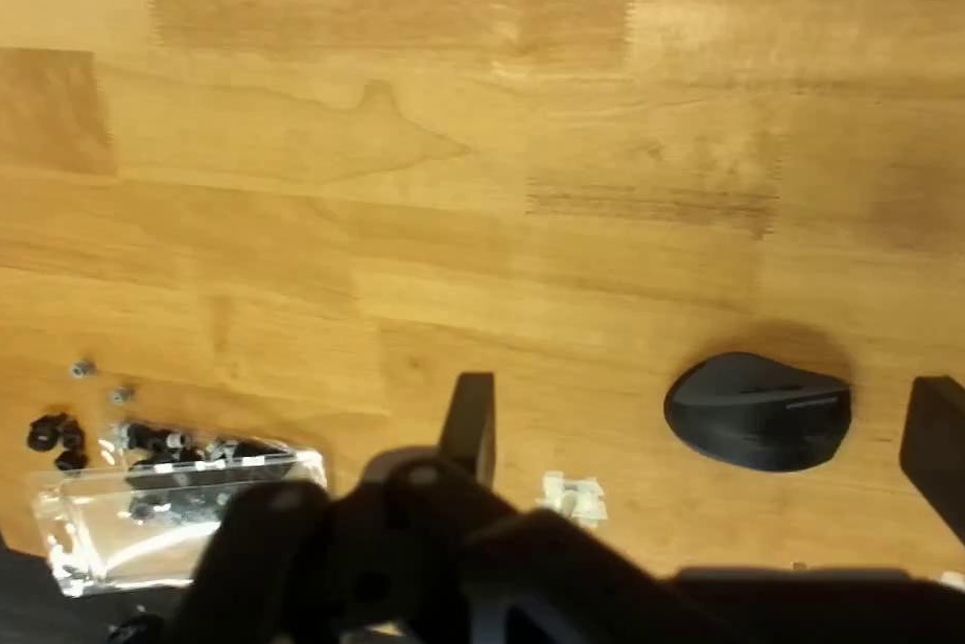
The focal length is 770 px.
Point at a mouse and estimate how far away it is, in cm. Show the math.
Location: (759, 413)
Opposite edges: (670, 388), (844, 438)
Apparent span = sqrt((844 - 670)^2 + (438 - 388)^2) = 181 px
Actual span: about 10.2 cm
Depth = focal length * actual span / apparent span = 770 * 10.2 / 181 = 43.4 cm
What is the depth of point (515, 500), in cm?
54.4
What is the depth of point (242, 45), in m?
0.437
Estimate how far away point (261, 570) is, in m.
0.093
